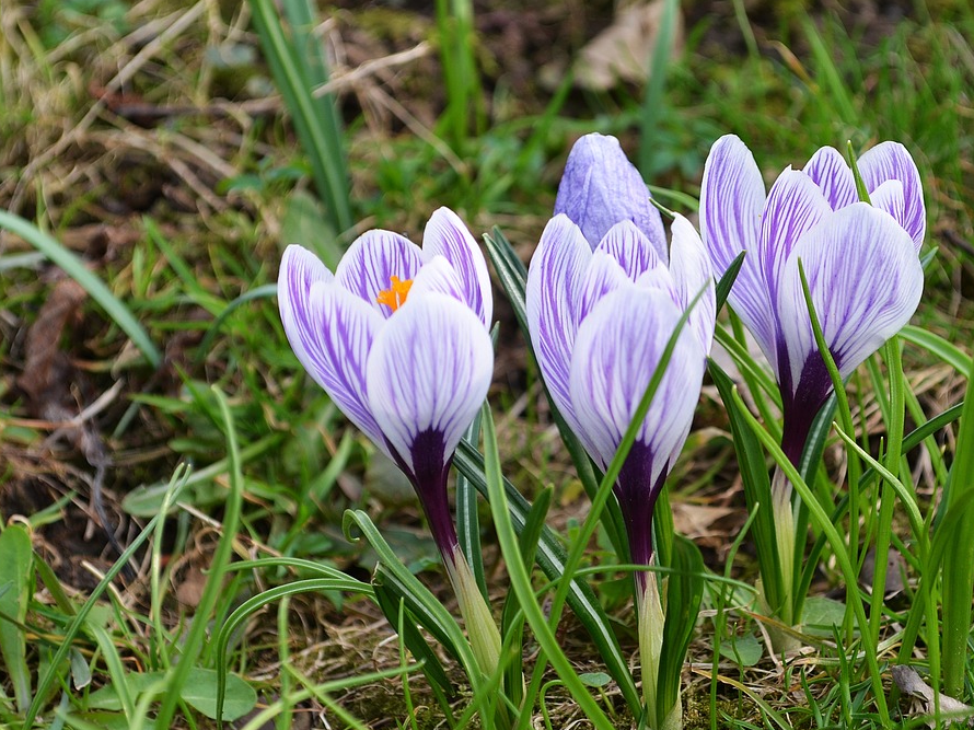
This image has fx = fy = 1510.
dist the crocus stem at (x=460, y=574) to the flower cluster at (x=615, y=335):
0.07 m
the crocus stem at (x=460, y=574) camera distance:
0.31 m
